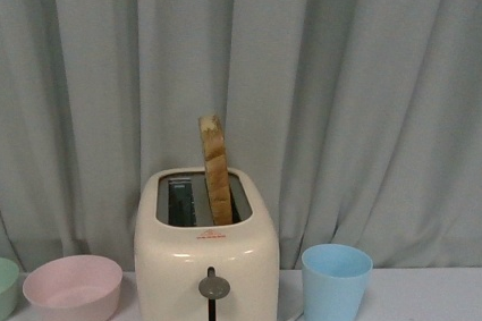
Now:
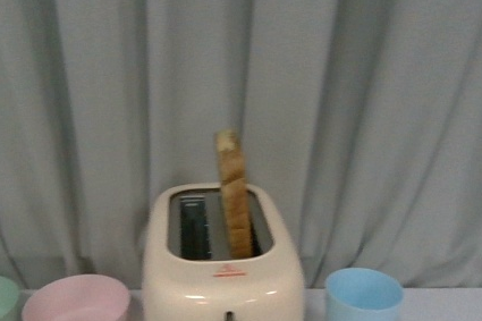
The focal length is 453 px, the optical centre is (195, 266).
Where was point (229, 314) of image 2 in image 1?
[211, 269]
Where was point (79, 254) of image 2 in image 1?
[75, 237]
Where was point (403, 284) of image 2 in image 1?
[375, 262]
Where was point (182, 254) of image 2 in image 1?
[169, 223]
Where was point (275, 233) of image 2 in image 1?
[253, 204]
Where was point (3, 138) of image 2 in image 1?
[6, 126]
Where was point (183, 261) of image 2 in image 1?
[170, 227]
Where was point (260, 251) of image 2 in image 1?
[239, 219]
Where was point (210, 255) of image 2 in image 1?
[195, 224]
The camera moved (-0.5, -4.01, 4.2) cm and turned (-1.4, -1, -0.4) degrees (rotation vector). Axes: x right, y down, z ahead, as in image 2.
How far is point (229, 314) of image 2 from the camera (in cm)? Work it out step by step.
In image 1: (211, 269)
Lens distortion: small
Without the rotation = (211, 269) rotated by (1.4, 1, 0.4) degrees = (219, 258)
Disparity in y = 258 − 314 = -56 px
Pixels from centre = 258 − 266 = -8 px
Depth = (focal length × move down − pixels from centre × move ahead) / disparity = (453 × (-4.01) − (-8) × 4.2) / (-56) = (-1816.53 − (-33.6)) / (-56) = -1782.93 / (-56) = 31.8 cm
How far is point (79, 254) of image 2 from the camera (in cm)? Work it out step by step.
In image 1: (75, 237)
Lens distortion: small
Without the rotation = (75, 237) rotated by (1.4, 1, 0.4) degrees = (83, 225)
Disparity in y = 225 − 254 = -29 px
Pixels from centre = 225 − 266 = -41 px
Depth = (focal length × move down − pixels from centre × move ahead) / disparity = (453 × (-4.01) − (-41) × 4.2) / (-29) = (-1816.53 − (-172.2)) / (-29) = -1644.33 / (-29) = 56.7 cm
